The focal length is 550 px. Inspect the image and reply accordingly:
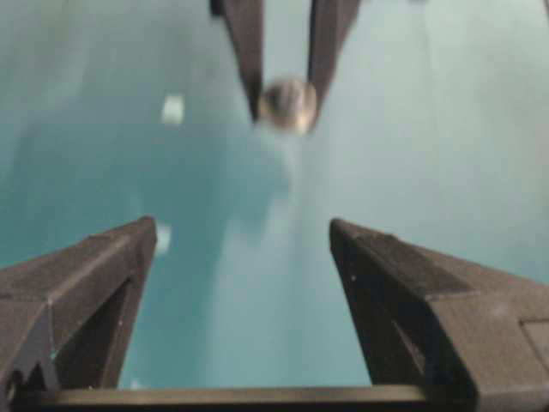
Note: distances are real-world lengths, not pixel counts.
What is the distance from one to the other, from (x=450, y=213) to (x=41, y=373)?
0.323 metres

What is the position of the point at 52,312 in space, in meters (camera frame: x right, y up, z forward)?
(-0.033, -0.017, 0.085)

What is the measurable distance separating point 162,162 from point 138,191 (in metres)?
0.025

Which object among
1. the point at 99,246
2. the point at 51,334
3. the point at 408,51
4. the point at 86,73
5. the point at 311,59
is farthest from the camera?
the point at 408,51

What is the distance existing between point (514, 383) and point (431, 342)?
0.016 m

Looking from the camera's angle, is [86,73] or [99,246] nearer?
[99,246]

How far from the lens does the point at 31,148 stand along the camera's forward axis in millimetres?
312

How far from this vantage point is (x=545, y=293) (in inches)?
3.39

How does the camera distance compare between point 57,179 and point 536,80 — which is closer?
point 57,179

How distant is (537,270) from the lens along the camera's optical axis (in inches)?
14.14

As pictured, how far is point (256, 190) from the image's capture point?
33.5 cm

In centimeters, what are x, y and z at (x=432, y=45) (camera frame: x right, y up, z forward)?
(13.3, 12.5, 43.0)

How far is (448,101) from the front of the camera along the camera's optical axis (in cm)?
40.7

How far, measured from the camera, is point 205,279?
0.988ft

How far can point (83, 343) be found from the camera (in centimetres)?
12.2

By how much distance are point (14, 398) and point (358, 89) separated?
0.352 meters

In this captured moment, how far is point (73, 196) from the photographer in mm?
306

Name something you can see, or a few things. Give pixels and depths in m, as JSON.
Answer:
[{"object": "blurred washer", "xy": [288, 103], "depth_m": 0.251}]
